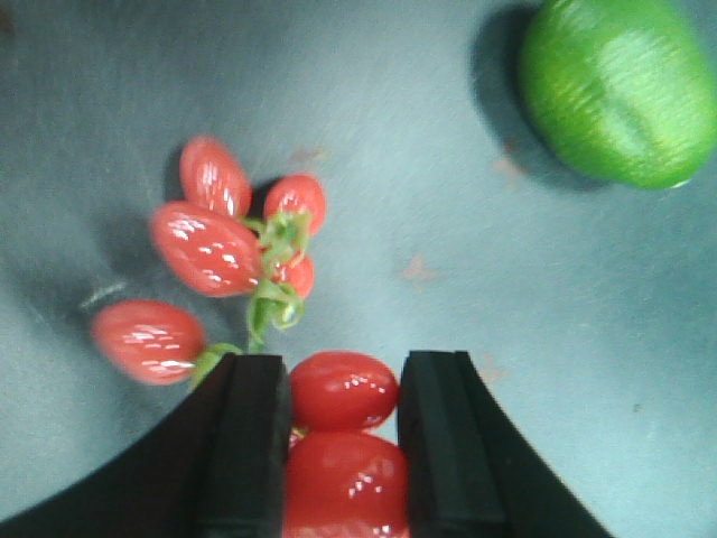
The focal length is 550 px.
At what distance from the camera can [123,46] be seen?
173mm

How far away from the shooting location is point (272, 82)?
0.187 m

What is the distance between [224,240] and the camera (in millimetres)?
169

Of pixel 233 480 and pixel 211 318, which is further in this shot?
pixel 211 318

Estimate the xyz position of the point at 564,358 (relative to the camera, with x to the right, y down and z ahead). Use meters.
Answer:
(0.092, 0.048, 0.231)

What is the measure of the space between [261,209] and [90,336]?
0.224 ft

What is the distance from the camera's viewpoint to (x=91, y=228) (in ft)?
0.572

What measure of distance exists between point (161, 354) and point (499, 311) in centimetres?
12.8

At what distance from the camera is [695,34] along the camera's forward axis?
0.777ft

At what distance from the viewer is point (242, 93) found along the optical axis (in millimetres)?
184

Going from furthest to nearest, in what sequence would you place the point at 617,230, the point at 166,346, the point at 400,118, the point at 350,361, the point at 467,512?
the point at 617,230 > the point at 400,118 > the point at 166,346 > the point at 350,361 > the point at 467,512

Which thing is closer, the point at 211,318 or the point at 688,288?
the point at 211,318

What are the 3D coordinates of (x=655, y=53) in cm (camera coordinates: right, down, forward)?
(9.7, -6.0, 17.4)

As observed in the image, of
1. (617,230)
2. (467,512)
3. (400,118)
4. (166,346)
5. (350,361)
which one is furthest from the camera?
(617,230)

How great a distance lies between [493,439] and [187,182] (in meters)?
0.126

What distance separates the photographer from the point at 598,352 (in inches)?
9.31

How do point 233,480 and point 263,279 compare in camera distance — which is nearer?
point 233,480

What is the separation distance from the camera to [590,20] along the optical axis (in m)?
0.173

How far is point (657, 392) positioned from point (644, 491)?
0.151 ft

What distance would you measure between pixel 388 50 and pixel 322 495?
15.3 cm

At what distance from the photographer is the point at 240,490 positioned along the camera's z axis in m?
0.073

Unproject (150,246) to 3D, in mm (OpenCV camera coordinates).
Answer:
(-63, 1, 180)

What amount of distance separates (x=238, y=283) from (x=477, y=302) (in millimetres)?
97
